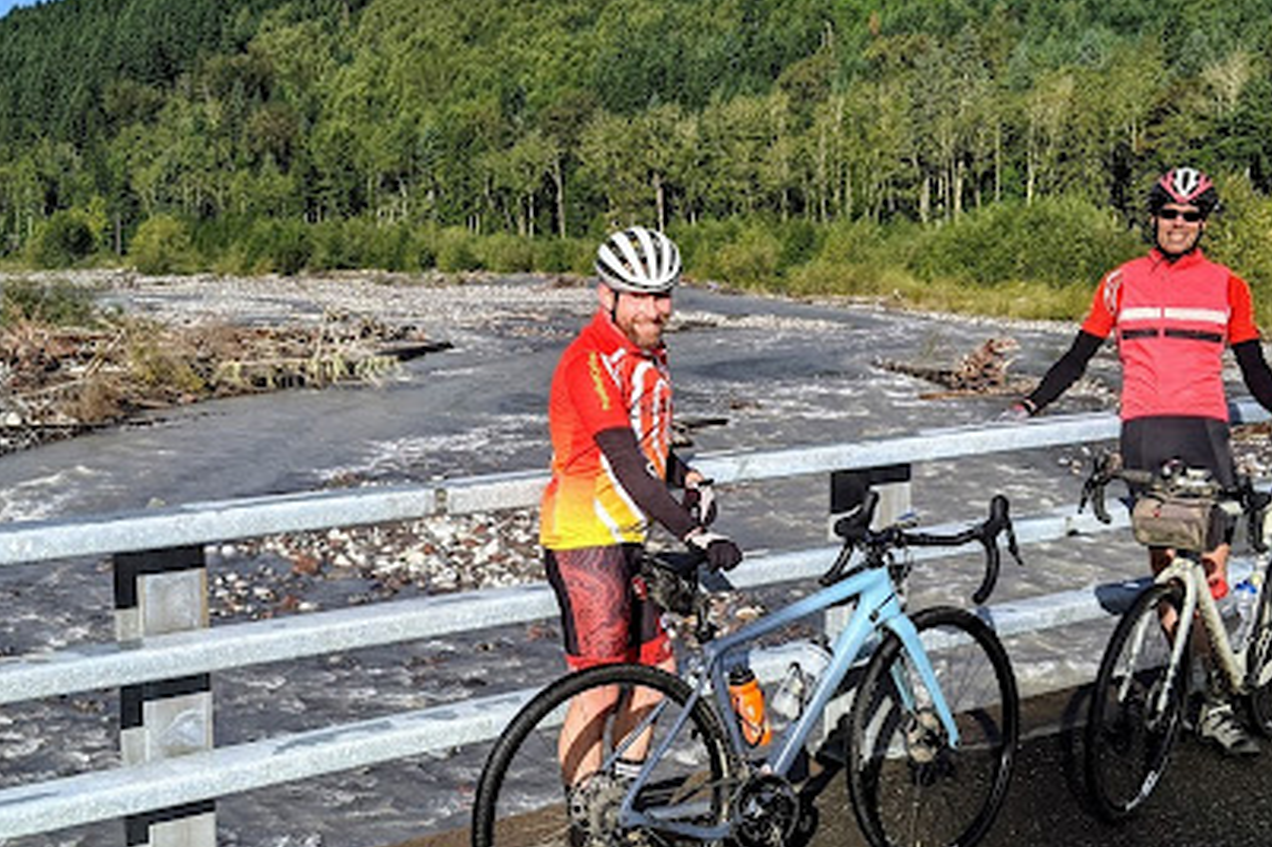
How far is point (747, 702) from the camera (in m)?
4.31
